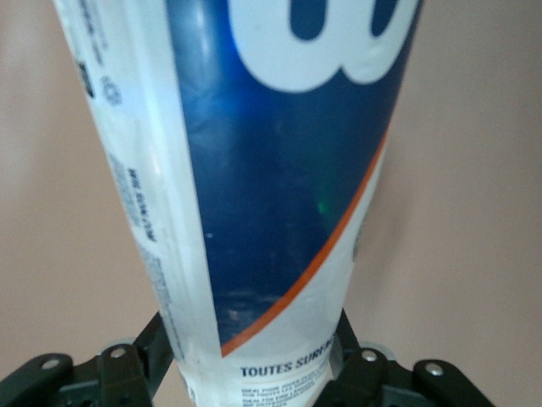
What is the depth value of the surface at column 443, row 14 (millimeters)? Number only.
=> 244
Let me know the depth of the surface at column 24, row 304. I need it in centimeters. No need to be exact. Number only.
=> 38
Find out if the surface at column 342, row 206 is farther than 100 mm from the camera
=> no
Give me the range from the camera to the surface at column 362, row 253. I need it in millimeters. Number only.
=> 273
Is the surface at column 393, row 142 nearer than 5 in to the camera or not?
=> no
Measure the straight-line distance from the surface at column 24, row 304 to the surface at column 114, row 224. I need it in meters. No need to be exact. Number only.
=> 0.16
